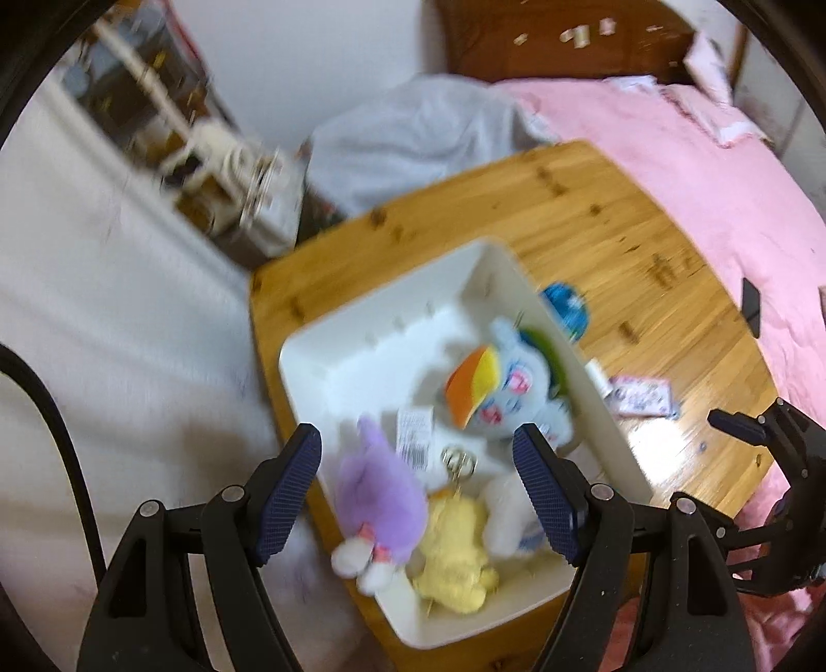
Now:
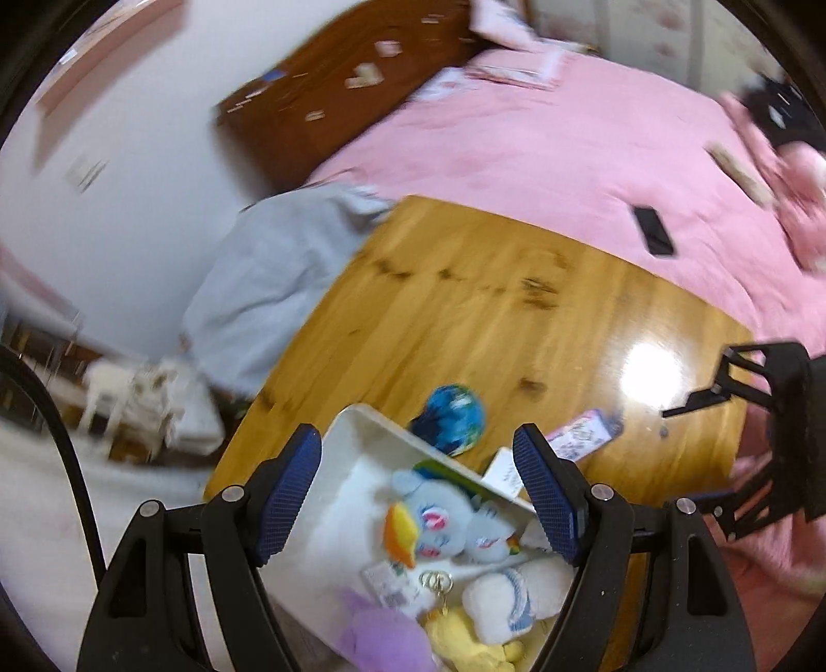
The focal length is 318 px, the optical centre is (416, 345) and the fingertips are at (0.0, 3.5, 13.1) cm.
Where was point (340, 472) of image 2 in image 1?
[427, 307]
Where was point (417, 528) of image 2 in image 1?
[500, 380]
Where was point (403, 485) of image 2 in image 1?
[502, 336]
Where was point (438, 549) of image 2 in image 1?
[501, 414]
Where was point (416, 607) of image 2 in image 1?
[426, 479]
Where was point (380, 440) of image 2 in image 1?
[487, 294]
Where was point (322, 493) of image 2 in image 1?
[399, 314]
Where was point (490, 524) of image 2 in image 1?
[558, 419]
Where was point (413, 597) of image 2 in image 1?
[429, 466]
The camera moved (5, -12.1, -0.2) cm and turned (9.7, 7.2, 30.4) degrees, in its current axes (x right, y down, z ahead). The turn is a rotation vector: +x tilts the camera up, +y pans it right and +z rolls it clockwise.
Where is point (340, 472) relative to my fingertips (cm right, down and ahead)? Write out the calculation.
Match in image 1: (427, 307)
Lens distortion: too large to triangulate
Depth ≈ 31.8 cm
Right of the camera ≈ -8.2 cm
Down from the camera ≈ 13.8 cm
Offset = (right, down, depth) - fingertips = (-8.2, 13.8, 31.8) - (0.0, 3.5, 13.1) = (-8.2, 10.3, 18.7) cm
If I closed now, would that point be between the fingertips? no
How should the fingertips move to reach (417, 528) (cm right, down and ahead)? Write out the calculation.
Match in image 1: (500, 380)
Lens distortion: too large to triangulate
Depth ≈ 25.4 cm
Right of the camera ≈ 0.1 cm
Down from the camera ≈ 16.5 cm
Offset = (right, down, depth) - fingertips = (0.1, 16.5, 25.4) - (0.0, 3.5, 13.1) = (0.1, 13.0, 12.3) cm
If I closed now, would that point be between the fingertips? no
